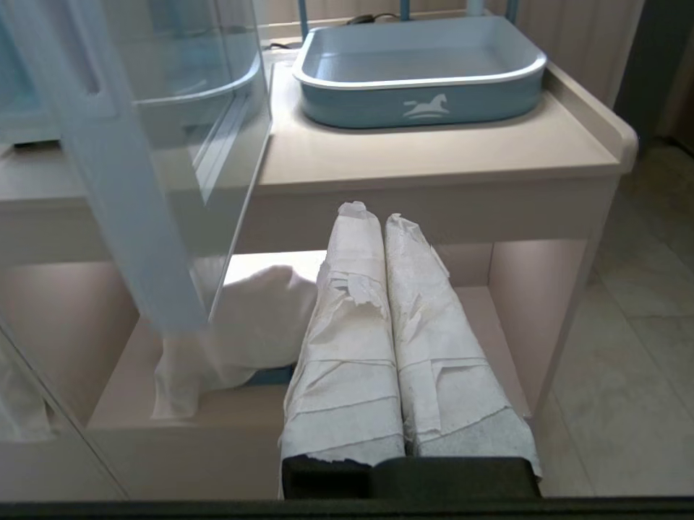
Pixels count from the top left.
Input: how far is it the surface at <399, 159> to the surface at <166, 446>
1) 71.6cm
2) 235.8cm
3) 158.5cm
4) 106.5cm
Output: 1
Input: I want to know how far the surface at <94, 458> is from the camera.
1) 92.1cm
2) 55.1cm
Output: 1
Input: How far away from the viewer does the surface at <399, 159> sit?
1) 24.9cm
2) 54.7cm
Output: 2
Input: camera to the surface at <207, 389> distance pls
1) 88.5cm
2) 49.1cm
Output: 1
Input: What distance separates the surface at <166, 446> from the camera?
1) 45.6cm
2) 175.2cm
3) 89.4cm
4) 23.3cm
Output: 3
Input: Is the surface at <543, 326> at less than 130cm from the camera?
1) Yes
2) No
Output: 1
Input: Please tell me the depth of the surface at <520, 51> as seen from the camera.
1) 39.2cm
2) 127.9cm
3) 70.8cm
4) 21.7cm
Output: 3
